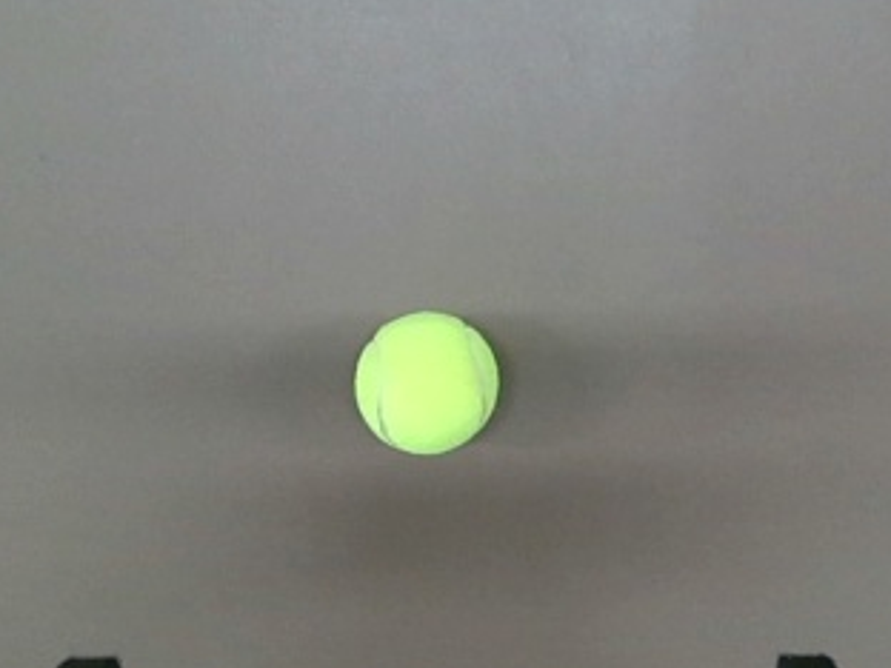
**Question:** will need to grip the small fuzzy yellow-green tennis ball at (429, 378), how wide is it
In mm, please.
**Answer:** 61mm.

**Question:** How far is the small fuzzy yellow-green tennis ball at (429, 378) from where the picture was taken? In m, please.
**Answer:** 0.474m.

